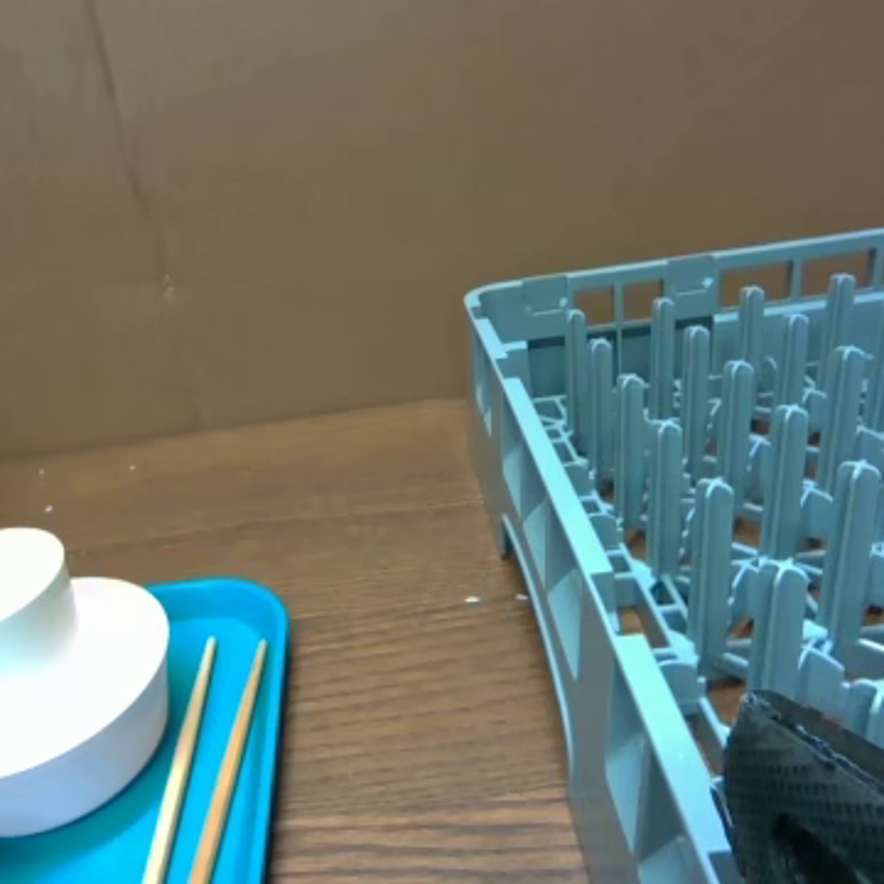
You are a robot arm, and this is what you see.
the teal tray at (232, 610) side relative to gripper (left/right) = Left.
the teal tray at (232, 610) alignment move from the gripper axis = Left: 5.8 centimeters; down: 18.0 centimeters.
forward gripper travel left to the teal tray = 26.5 centimeters.
